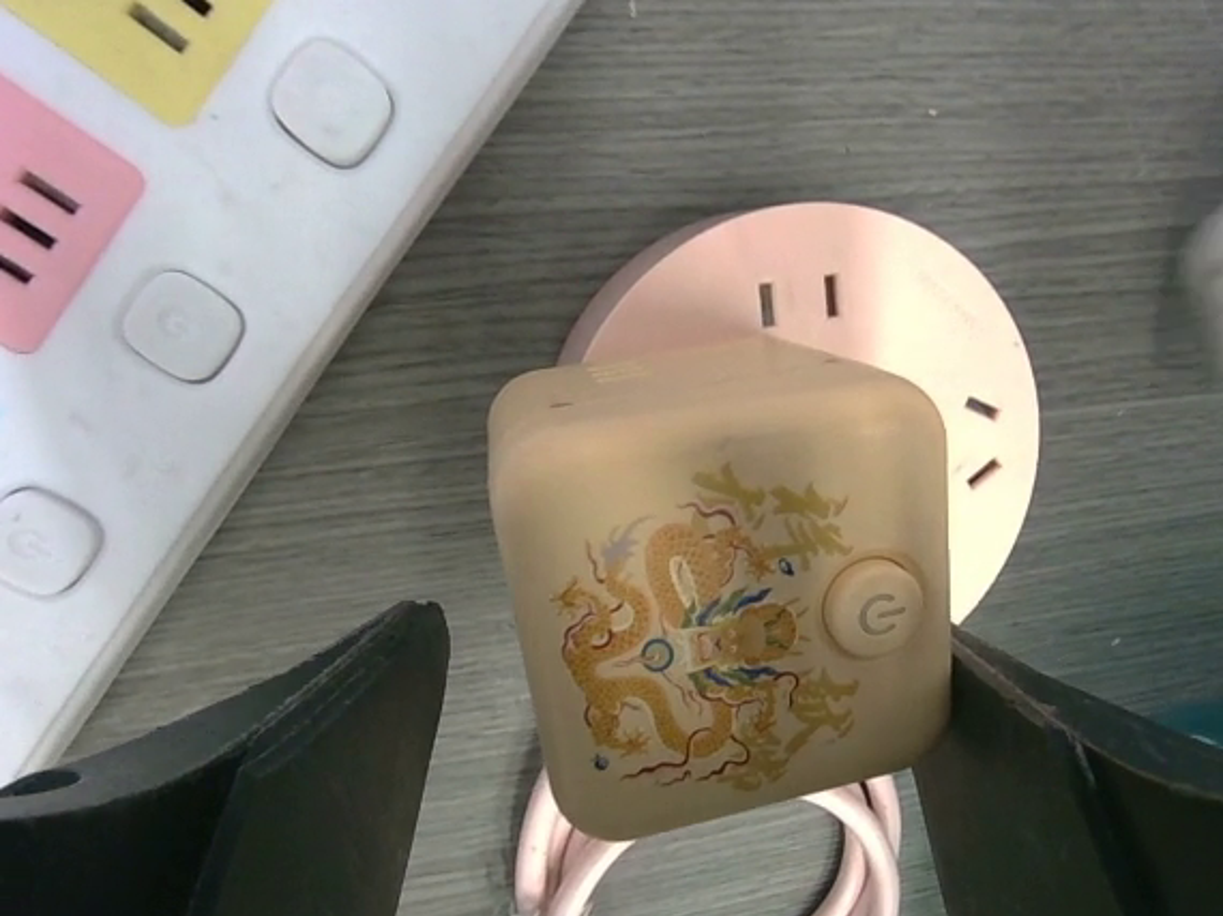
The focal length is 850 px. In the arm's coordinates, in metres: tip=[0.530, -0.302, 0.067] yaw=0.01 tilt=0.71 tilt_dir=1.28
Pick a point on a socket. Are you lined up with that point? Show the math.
Socket: at (164, 52)
Where the gripper would land if lowered straight down: (669, 622)
Gap right in the image ≈ -0.074 m
Gap up in the image ≈ 0.090 m
Image right, in the arm's axes = (cos(yaw), sin(yaw)) = (cos(0.01), sin(0.01)) = (1.000, 0.010)
Image up, in the arm's axes = (-sin(yaw), cos(yaw)) = (-0.010, 1.000)
Move = gap right * image right + gap up * image up = -0.074 * (1.000, 0.010) + 0.090 * (-0.010, 1.000) = (-0.075, 0.089) m
New position = tip + move = (0.530, -0.302) + (-0.075, 0.089) = (0.455, -0.213) m
Distance to move = sqrt((-0.075)^2 + 0.089^2) = 0.116 m
Lined up (within 0.02 m)? 0.116 >= 0.02, so no
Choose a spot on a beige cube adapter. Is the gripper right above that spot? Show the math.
Beige cube adapter: at (721, 515)
Where the gripper would land if lowered straight down: (669, 622)
Gap right in the image ≈ -0.006 m (measured in the arm's xy plane; from this camera angle, the point appears right of the landing spot)
Gap up in the image ≈ 0.029 m
Image right, in the arm's axes = (cos(yaw), sin(yaw)) = (cos(0.01), sin(0.01)) = (1.000, 0.010)
Image up, in the arm's axes = (-sin(yaw), cos(yaw)) = (-0.010, 1.000)
Move = gap right * image right + gap up * image up = -0.006 * (1.000, 0.010) + 0.029 * (-0.010, 1.000) = (-0.006, 0.029) m
New position = tip + move = (0.530, -0.302) + (-0.006, 0.029) = (0.524, -0.273) m
Distance to move = sqrt((-0.006)^2 + 0.029^2) = 0.030 m
Lined up (within 0.02 m)? 0.030 >= 0.02, so no
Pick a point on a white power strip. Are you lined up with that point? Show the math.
White power strip: at (222, 170)
Where the gripper would land if lowered straight down: (669, 622)
Gap right in the image ≈ -0.068 m
Gap up in the image ≈ 0.074 m
Image right, in the arm's axes = (cos(yaw), sin(yaw)) = (cos(0.01), sin(0.01)) = (1.000, 0.010)
Image up, in the arm's axes = (-sin(yaw), cos(yaw)) = (-0.010, 1.000)
Move = gap right * image right + gap up * image up = -0.068 * (1.000, 0.010) + 0.074 * (-0.010, 1.000) = (-0.069, 0.073) m
New position = tip + move = (0.530, -0.302) + (-0.069, 0.073) = (0.461, -0.229) m
Distance to move = sqrt((-0.069)^2 + 0.073^2) = 0.100 m
Lined up (within 0.02 m)? 0.100 >= 0.02, so no
